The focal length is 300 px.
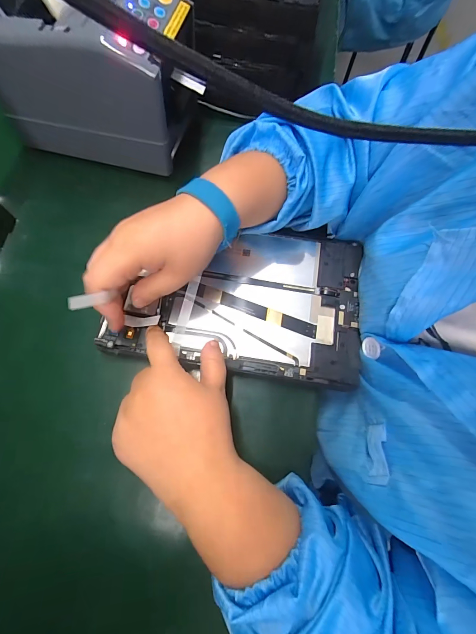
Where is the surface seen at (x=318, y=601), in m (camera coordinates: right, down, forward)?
(0.047, 0.167, 0.179)

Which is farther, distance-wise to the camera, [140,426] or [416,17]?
[416,17]

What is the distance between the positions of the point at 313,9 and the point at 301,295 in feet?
0.990

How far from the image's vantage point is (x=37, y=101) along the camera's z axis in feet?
1.019

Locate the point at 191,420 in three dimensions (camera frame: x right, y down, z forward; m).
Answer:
(-0.032, 0.071, 0.210)

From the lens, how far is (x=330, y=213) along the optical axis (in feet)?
0.931

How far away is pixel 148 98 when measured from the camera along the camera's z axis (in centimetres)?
27.7

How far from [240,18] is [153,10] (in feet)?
0.359

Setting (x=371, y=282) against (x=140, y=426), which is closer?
(x=140, y=426)

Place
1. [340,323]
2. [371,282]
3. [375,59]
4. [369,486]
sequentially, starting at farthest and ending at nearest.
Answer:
[375,59] → [340,323] → [371,282] → [369,486]

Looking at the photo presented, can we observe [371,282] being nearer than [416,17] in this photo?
Yes

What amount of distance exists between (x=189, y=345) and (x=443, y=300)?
0.642ft

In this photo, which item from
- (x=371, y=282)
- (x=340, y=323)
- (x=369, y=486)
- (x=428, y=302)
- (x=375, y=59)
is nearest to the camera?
(x=428, y=302)

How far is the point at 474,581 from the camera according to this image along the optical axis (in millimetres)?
148

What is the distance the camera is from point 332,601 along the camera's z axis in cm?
17.9

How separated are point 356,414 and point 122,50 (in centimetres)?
36.2

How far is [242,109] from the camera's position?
0.394 meters

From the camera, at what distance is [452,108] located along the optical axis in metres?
0.188

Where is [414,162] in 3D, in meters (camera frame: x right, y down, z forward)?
(0.126, -0.110, 0.218)

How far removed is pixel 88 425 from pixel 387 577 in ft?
0.879

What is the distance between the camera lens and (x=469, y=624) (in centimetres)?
14.9

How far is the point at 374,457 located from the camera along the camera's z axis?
22.4cm

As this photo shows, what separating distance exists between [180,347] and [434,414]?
0.198 meters
